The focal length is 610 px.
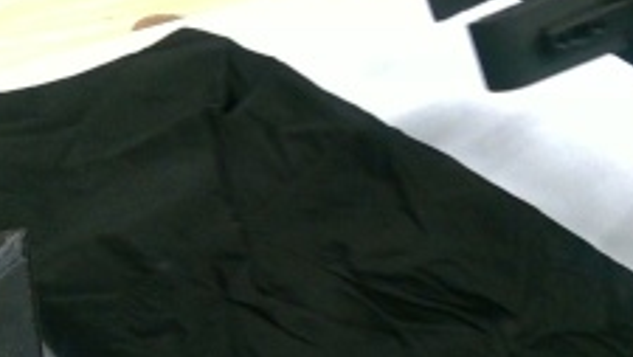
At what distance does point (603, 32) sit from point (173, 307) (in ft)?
0.482

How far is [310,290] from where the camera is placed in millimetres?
209

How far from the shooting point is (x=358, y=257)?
225mm

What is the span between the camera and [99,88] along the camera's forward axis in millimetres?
250

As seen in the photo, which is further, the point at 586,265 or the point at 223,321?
the point at 586,265

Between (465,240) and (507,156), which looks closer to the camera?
(465,240)

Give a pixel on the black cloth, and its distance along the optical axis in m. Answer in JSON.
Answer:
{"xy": [305, 296], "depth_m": 0.208}

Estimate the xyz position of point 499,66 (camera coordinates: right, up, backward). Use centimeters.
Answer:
(5.3, 3.3, -18.5)

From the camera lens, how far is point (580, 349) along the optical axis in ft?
0.752

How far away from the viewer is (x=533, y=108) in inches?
14.04

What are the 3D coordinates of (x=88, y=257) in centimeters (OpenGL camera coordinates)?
(-6.8, -2.4, -17.8)

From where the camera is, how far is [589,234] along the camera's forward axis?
28.7 cm

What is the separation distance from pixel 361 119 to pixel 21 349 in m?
0.194

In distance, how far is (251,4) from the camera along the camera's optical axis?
1.197ft

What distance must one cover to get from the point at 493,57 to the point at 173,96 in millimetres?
127

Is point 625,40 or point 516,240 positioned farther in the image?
point 516,240

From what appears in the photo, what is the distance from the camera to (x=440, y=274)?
0.232m

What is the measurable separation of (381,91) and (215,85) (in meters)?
0.111
